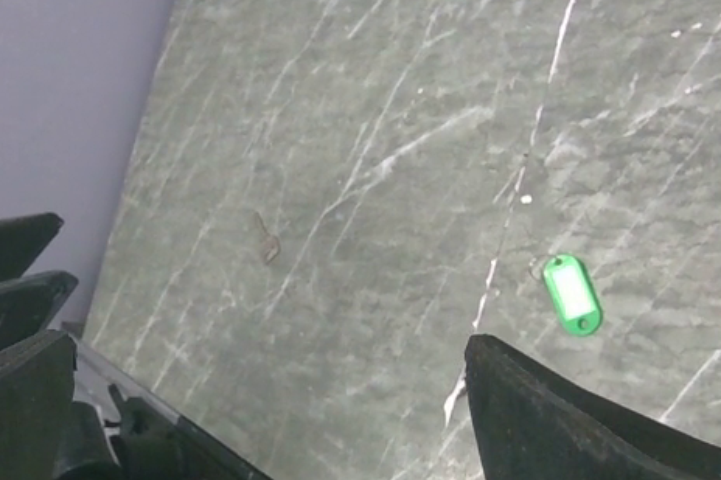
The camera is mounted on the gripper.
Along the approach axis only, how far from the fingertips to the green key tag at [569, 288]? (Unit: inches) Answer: 6.3 inches
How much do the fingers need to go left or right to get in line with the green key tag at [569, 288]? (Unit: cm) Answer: right: 16.7 centimeters
